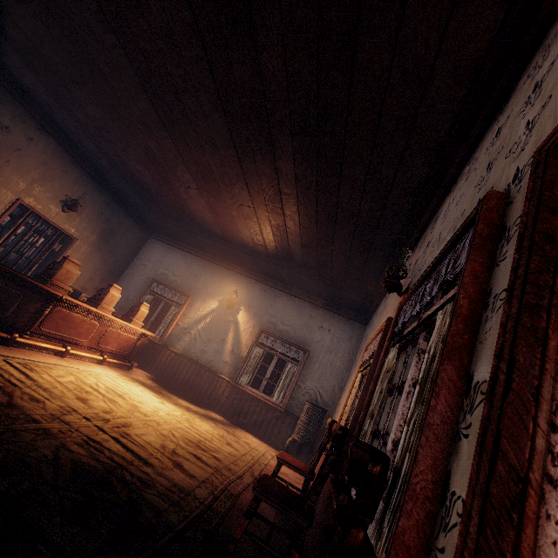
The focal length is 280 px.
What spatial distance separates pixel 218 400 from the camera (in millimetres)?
7355

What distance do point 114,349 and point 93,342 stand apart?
659mm

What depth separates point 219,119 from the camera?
3766 millimetres

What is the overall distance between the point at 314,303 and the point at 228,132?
210 inches

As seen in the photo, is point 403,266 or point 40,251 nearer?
point 403,266

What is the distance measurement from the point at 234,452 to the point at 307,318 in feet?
13.6

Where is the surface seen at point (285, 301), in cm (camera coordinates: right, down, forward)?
(20, 66, 832)

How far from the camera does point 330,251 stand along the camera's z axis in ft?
18.0

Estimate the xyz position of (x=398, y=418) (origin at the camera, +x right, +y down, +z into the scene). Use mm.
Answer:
(696, 813, 1631)

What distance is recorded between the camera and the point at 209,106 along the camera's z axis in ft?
12.0

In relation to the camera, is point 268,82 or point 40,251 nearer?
point 268,82

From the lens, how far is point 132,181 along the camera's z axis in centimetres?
691

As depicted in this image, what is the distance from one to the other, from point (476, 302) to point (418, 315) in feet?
3.86

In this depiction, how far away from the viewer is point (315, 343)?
7.71m

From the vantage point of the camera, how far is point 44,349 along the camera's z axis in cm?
475

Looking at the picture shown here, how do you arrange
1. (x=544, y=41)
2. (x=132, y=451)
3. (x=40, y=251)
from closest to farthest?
(x=544, y=41) < (x=132, y=451) < (x=40, y=251)

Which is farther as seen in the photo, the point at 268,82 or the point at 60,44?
the point at 60,44

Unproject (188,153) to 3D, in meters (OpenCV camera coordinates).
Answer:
(-1.54, -2.15, 4.77)

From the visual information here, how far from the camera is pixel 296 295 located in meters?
8.27

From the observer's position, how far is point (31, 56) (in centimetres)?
441

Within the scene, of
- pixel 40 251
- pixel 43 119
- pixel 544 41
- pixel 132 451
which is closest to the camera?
pixel 544 41

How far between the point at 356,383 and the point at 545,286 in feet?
12.2

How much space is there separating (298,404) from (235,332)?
8.56 ft
